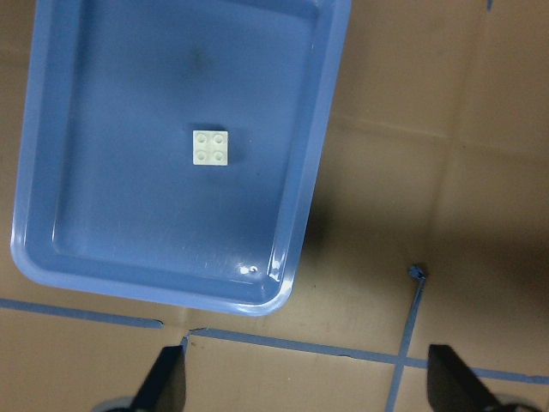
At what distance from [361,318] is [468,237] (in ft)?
0.474

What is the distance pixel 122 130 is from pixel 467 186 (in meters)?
0.355

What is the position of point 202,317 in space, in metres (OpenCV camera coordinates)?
(-0.078, 0.115, 0.418)

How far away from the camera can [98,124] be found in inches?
15.00

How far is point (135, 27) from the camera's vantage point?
371 millimetres

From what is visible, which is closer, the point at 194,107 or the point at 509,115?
the point at 194,107

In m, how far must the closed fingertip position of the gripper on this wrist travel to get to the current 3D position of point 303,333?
0.280

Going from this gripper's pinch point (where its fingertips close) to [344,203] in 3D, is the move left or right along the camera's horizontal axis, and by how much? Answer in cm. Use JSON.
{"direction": "right", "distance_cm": 5.8}

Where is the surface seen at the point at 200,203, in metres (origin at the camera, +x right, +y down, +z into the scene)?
(-0.077, -0.004, 0.399)

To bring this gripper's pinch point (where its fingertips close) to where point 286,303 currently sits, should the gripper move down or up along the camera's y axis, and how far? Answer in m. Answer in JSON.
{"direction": "down", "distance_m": 0.044}

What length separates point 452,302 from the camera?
0.436 metres

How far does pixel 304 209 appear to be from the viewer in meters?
0.381

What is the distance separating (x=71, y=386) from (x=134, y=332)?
3.53 inches

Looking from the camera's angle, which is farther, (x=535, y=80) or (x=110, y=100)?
(x=535, y=80)

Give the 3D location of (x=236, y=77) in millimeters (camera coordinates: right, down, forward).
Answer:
(-39, -125, 384)

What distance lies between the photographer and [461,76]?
40.1 cm

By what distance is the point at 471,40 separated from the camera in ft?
1.300

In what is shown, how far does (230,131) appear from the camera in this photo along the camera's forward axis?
0.391 m

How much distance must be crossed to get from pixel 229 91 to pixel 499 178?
0.295 m

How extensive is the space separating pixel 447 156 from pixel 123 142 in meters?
0.326

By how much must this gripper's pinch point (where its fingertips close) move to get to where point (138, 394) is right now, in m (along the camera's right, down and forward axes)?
(-0.052, -0.004, -0.047)

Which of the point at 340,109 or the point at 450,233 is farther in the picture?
the point at 450,233

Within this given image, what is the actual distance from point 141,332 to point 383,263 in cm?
26.5

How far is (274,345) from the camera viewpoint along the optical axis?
1.401ft

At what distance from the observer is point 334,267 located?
0.420 metres
